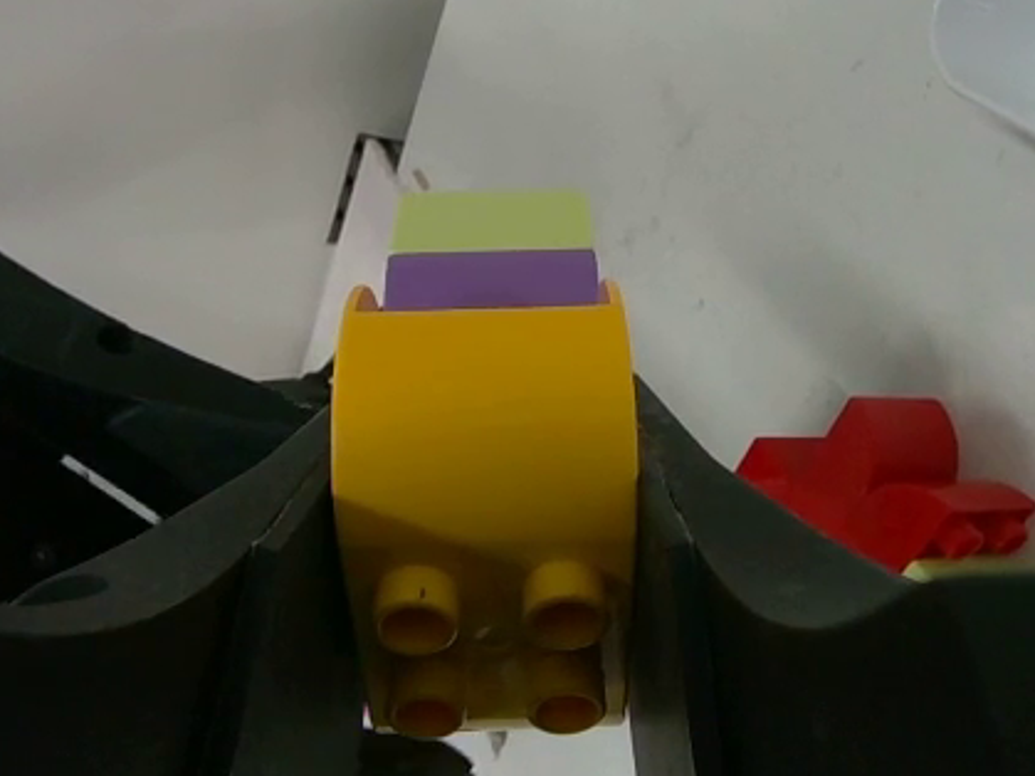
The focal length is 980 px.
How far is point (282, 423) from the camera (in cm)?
18.4
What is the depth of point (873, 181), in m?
0.28
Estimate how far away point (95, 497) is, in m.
0.20
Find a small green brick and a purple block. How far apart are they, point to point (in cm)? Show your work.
Small green brick: pixel (440, 223), depth ≈ 15.5 cm
Purple block: pixel (507, 275), depth ≈ 13.6 cm
Gap in the image plane ≈ 1.4 cm
Depth gap = 15.5 − 13.6 = 1.9 cm
Straight-line distance = √(gap in the image plane² + depth gap²) = √(1.4² + 1.9²) = 2.4 cm
